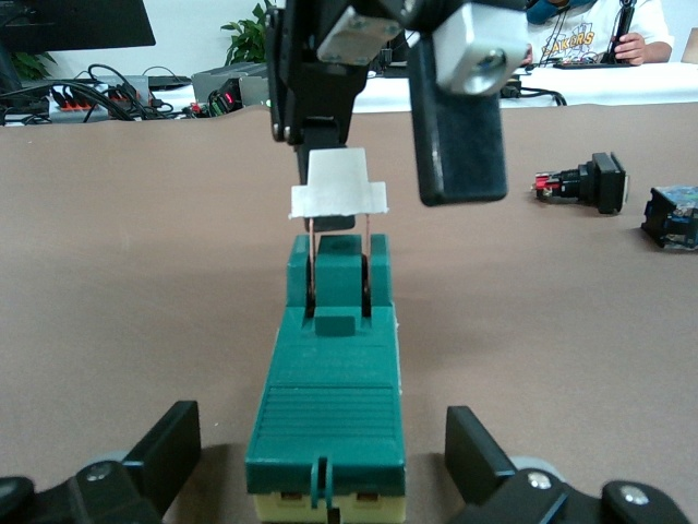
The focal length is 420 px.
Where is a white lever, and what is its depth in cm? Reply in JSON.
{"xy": [338, 193], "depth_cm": 17.6}
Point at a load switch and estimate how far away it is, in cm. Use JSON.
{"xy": [327, 404], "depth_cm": 12.5}
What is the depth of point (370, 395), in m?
0.127
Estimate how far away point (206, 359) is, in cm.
18.9
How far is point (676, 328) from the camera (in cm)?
19.9
